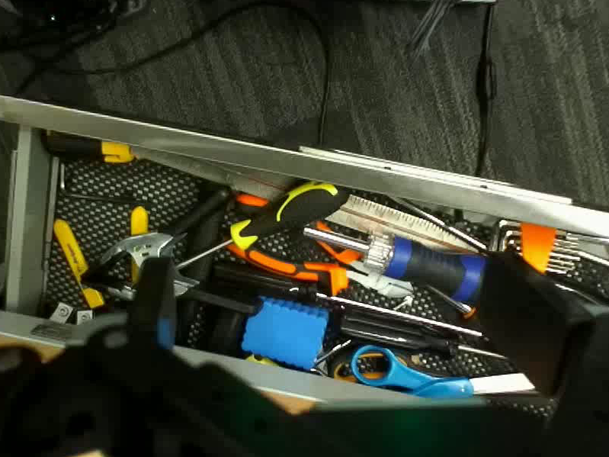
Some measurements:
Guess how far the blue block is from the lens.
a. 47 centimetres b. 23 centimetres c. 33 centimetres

a

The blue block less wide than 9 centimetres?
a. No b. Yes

b

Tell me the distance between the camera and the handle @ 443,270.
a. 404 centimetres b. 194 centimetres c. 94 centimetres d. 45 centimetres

d

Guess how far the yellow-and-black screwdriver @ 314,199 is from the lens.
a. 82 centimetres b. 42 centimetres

b

